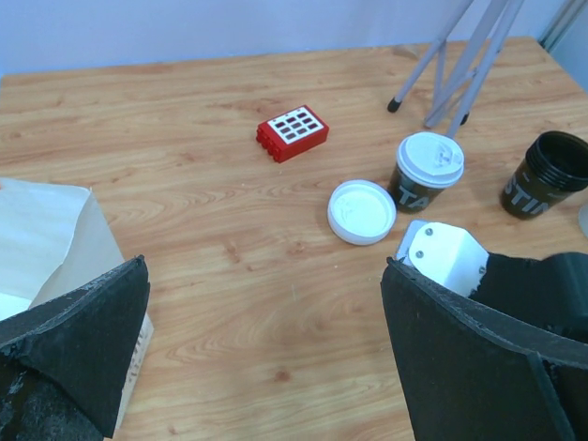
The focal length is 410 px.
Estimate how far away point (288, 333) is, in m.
0.493
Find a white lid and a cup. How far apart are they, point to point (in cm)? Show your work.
White lid: at (362, 213), depth ~ 57.0 cm
Cup: at (561, 155), depth ~ 58.2 cm
Offset across the image ~ 30.5 cm
Depth offset = 58.2 - 57.0 = 1.2 cm
Total distance = sqrt(offset across the image**2 + depth offset**2) = sqrt(30.5**2 + 1.2**2) = 30.5 cm
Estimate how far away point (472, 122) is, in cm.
73.6
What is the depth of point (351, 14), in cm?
77.0
